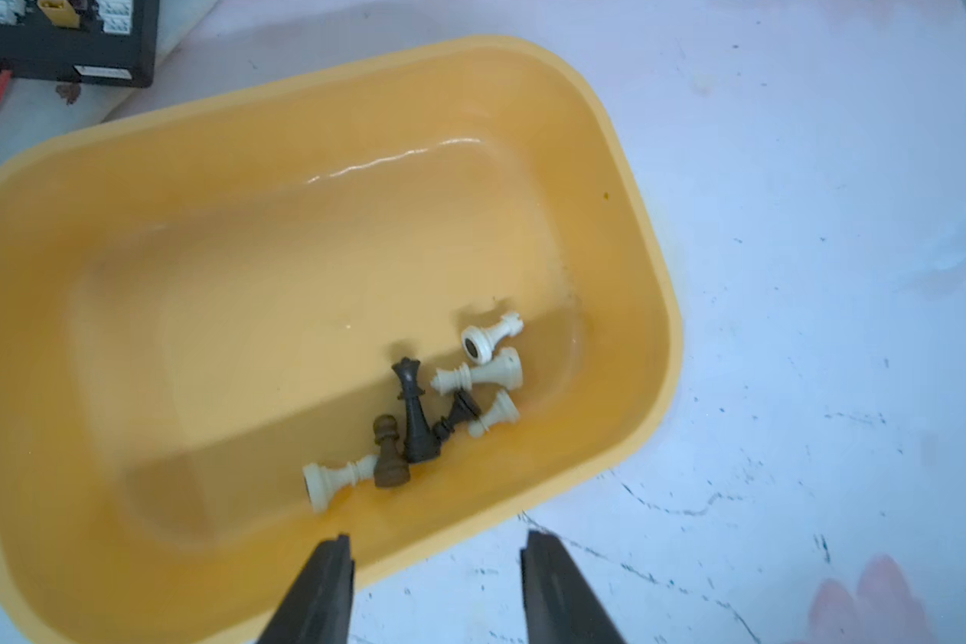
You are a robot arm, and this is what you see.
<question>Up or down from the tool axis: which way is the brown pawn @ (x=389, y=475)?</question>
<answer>The gripper should go down.</answer>
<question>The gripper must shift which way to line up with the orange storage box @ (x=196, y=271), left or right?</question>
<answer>left</answer>
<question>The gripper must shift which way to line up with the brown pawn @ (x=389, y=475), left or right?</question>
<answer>left</answer>
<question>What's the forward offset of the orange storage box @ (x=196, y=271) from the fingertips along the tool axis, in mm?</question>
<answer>144 millimeters from the fingertips.</answer>
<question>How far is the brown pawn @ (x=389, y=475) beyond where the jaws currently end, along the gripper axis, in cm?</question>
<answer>Close to 9.7 centimeters.</answer>
